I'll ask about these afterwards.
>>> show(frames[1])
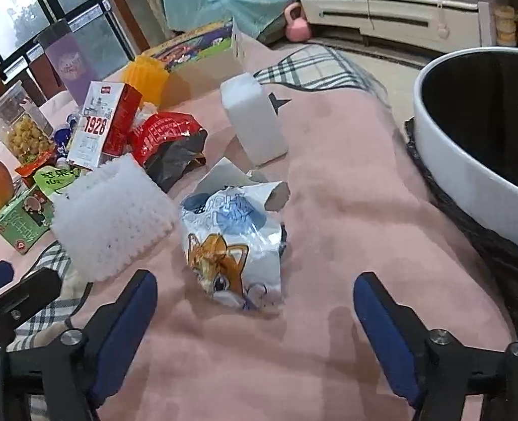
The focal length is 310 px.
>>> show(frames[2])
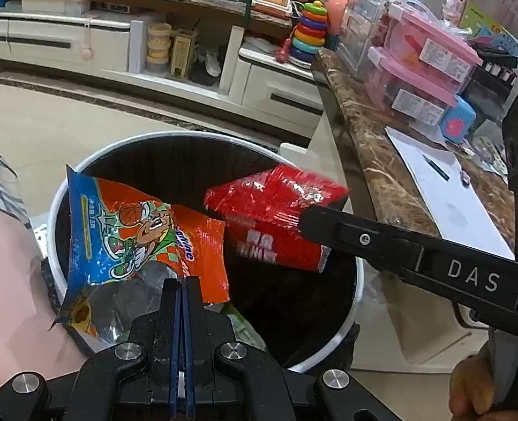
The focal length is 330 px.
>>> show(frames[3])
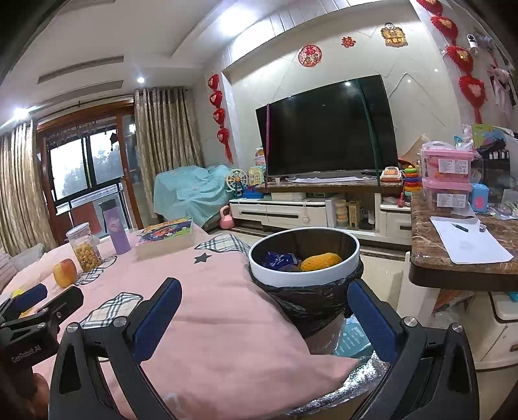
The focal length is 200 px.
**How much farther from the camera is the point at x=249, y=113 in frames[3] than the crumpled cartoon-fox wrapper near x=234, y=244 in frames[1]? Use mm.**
1907 millimeters

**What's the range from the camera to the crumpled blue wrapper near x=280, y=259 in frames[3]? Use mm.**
389 millimeters

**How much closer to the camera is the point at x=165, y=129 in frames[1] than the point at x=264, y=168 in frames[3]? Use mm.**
1711 millimeters

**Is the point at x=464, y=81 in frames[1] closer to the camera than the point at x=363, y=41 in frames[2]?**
Yes

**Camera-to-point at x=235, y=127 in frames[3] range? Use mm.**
2175 millimeters

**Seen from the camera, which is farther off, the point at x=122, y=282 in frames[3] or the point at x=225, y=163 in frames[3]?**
The point at x=225, y=163 in frames[3]

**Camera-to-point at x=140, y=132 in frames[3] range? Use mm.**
2151 millimeters

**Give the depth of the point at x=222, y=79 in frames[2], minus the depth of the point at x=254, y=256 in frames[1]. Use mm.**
1047 millimeters

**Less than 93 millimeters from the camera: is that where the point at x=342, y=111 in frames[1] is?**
No

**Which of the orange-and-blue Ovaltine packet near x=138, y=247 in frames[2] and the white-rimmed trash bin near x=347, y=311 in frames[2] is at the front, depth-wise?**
The orange-and-blue Ovaltine packet

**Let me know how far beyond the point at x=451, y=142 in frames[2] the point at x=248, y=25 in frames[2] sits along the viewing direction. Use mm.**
362 millimeters

